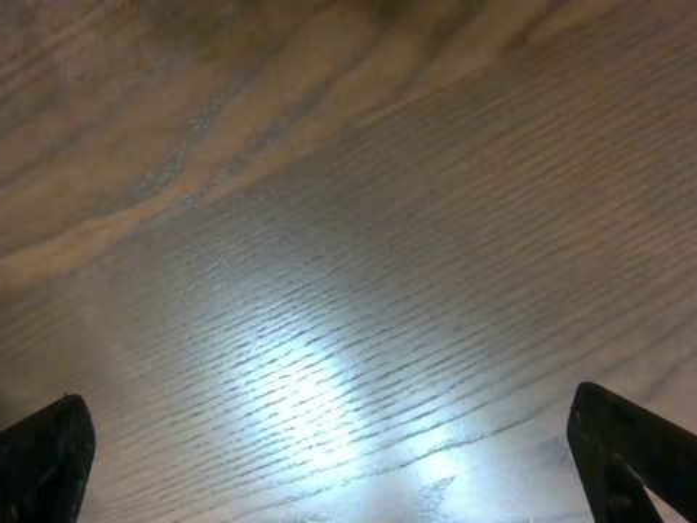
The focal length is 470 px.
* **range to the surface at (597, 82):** 8 inches
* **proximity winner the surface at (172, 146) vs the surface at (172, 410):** The surface at (172, 146)
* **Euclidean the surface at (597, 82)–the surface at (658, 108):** 1 inch
